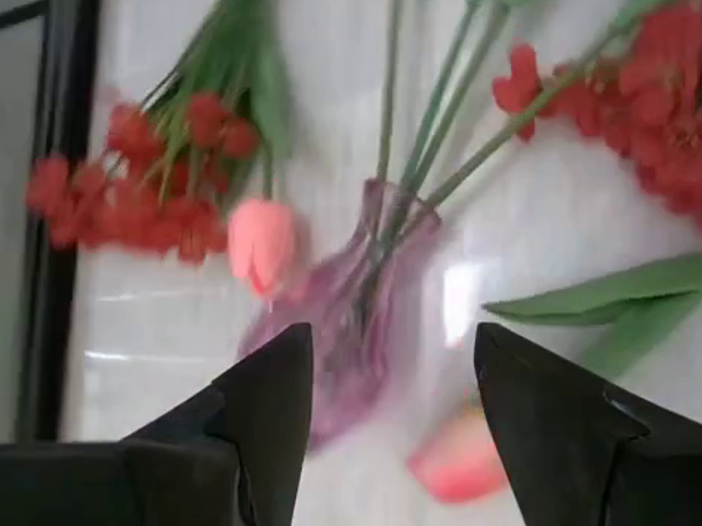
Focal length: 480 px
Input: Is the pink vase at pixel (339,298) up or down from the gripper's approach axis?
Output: Move down.
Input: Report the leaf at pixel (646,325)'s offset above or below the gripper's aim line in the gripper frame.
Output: Move 24 millimeters down.
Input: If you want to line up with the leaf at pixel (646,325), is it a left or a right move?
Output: Right, that's it.
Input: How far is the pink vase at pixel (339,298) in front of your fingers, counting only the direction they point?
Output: Approx. 103 millimeters.
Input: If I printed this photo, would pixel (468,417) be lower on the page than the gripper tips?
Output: Yes.
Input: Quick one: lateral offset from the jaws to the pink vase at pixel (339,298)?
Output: Close to 15 millimeters to the left.
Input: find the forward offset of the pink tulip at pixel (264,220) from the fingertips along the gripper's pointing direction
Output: Still 117 millimeters.
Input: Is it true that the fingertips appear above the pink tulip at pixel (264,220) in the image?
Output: No.
